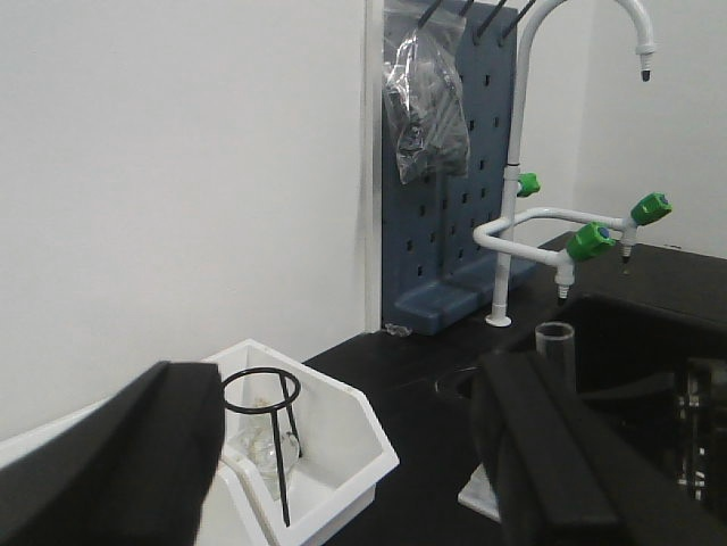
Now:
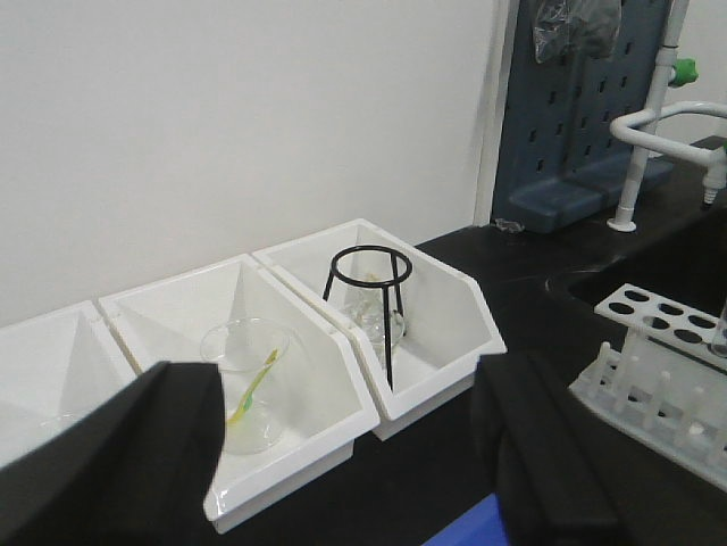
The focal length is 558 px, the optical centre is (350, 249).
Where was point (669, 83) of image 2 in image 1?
[517, 194]
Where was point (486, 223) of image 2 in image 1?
[377, 329]
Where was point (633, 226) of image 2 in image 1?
[508, 321]
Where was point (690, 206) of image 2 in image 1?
[551, 300]
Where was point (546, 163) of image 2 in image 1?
[425, 268]
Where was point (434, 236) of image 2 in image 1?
[325, 348]
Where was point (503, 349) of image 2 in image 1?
[395, 461]
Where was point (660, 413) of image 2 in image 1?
hidden
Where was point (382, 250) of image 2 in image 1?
[270, 372]
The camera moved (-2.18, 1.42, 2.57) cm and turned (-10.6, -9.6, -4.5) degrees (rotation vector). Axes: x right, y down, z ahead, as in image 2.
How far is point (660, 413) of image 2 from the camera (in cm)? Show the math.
Same point in image 1: hidden, so can't triangulate
Depth ≈ 52.0 cm
